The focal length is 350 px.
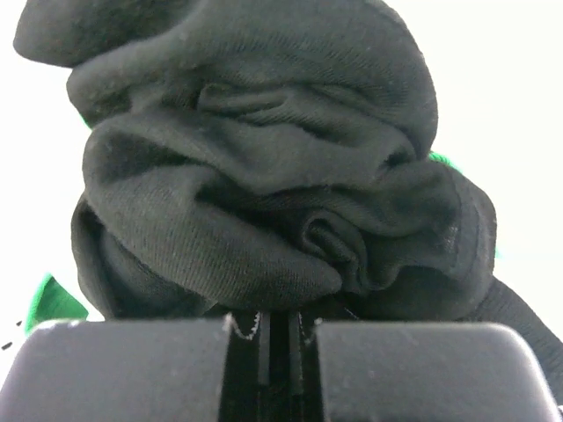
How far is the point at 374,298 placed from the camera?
0.11m

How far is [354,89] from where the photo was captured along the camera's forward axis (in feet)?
0.31

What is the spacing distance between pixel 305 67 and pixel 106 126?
53 mm

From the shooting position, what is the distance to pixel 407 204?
0.339 feet

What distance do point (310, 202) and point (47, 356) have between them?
7.3cm

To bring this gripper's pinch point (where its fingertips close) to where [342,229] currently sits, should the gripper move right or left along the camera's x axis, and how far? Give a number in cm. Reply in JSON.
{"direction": "right", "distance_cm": 1.9}

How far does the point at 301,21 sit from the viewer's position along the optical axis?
8.3 centimetres

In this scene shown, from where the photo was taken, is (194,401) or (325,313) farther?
(325,313)

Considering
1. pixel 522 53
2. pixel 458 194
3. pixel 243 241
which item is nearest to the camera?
pixel 243 241

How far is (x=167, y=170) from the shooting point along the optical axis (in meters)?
0.09

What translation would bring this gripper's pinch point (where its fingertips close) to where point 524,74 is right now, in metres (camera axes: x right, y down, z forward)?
(0.114, -0.085, 0.011)

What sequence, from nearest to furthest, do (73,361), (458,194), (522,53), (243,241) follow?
(73,361) < (243,241) < (458,194) < (522,53)

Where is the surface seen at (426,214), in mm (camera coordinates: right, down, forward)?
(43, 0, 105)

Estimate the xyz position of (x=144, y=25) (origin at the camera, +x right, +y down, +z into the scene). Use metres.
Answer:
(-0.035, -0.048, 0.086)

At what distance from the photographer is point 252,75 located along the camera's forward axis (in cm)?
9.1

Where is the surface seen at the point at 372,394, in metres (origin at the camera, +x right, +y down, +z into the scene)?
(0.008, 0.017, 0.032)

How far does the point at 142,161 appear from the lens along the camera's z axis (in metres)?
0.09

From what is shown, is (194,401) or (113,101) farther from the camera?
(113,101)

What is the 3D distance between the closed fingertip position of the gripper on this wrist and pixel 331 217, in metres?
0.06

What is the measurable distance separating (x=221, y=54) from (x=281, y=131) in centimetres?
2.4

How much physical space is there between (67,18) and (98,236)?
57 millimetres

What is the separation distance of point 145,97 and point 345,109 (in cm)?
5.4

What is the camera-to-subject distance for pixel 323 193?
3.80 inches

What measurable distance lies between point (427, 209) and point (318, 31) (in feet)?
0.20

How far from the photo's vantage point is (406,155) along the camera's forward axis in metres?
0.10

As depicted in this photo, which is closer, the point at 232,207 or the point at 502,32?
the point at 232,207
